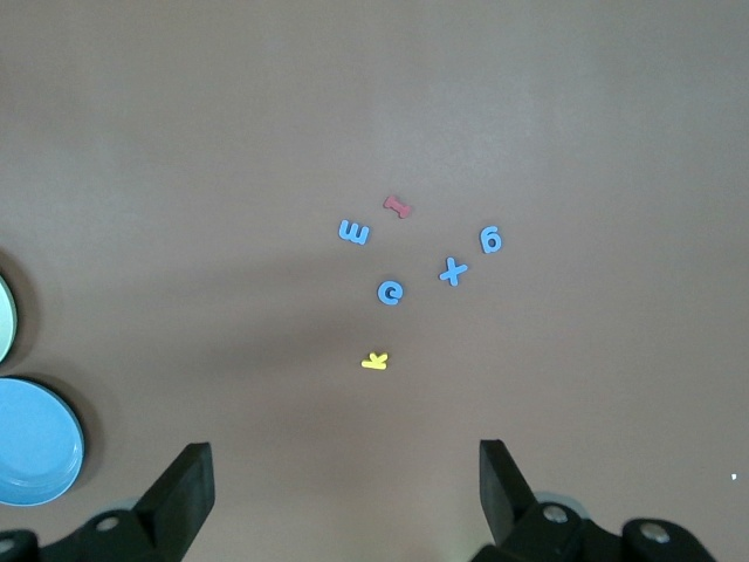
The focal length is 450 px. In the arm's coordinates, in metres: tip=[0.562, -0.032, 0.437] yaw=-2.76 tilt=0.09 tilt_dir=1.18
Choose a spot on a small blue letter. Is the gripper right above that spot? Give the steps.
Small blue letter: pixel (391, 289)
Going straight down, the gripper lands at: (385, 268)
Gap right in the picture ≈ 0.007 m
Gap up in the picture ≈ -0.028 m
Picture right, in the arm's axes = (cos(yaw), sin(yaw)) = (cos(-2.76), sin(-2.76)) = (-0.928, -0.372)
Picture up, in the arm's axes = (-sin(yaw), cos(yaw)) = (0.372, -0.928)
Move = gap right × picture right + gap up × picture up = 0.007 × (-0.928, -0.372) + (-0.028) × (0.372, -0.928) = (-0.017, 0.023) m
New position = tip + move = (0.562, -0.032) + (-0.017, 0.023) = (0.545, -0.009) m
Length of the move = √((-0.017)² + 0.023²) = 0.029 m
Lined up (within 0.02 m)? 0.029 ≥ 0.02, so no
